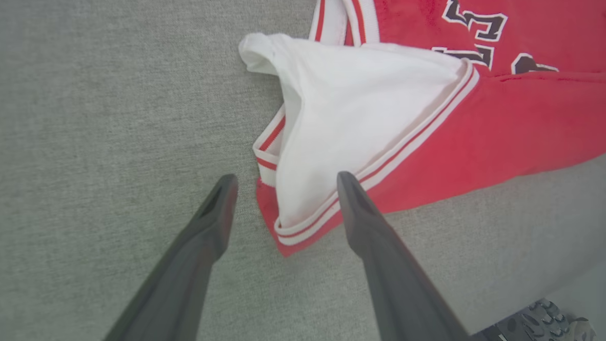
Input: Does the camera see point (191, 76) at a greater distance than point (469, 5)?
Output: No
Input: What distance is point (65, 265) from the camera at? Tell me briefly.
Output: Seen from the camera, point (65, 265) lies at a depth of 12.5 centimetres.
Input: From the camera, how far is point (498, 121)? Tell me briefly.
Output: From the viewpoint of this photo, point (498, 121) is 19.1 centimetres away.
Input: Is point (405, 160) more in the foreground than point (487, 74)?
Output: Yes
